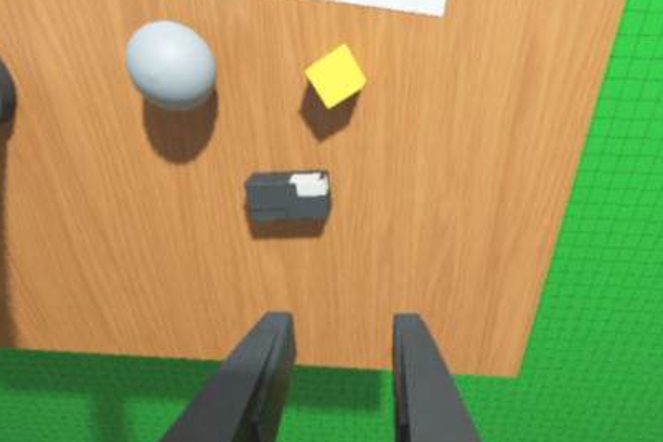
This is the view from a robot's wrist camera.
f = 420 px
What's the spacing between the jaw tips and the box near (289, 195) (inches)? approx 11.7 inches
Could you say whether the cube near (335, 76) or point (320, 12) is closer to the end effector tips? The nearer one: the cube near (335, 76).
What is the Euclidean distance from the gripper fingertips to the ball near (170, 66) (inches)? Something like 11.4 inches.
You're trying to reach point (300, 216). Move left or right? It's left for point (300, 216).
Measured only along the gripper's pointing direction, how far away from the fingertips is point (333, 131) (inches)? Looks like 12.0 inches.
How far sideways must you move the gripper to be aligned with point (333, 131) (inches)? Looks like 1.4 inches left.
